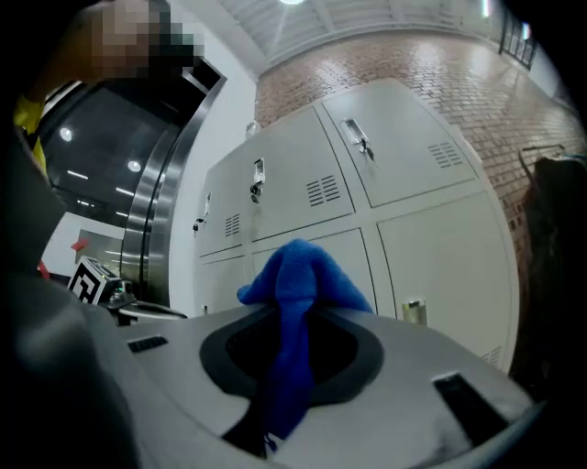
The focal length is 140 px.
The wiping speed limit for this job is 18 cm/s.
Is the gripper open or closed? The gripper appears to be closed on something soft.
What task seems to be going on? Someone seems to be wiping down the lockers with a cloth.
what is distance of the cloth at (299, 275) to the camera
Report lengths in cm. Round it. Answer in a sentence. I'd say 9 centimetres.
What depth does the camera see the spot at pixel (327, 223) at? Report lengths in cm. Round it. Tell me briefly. Approximately 28 centimetres.
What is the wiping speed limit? The wiping speed limit is 18 cm/s.
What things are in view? Grey lockers with keys, a blue cloth, a brick-patterned surface, a black-and-white marker cube.
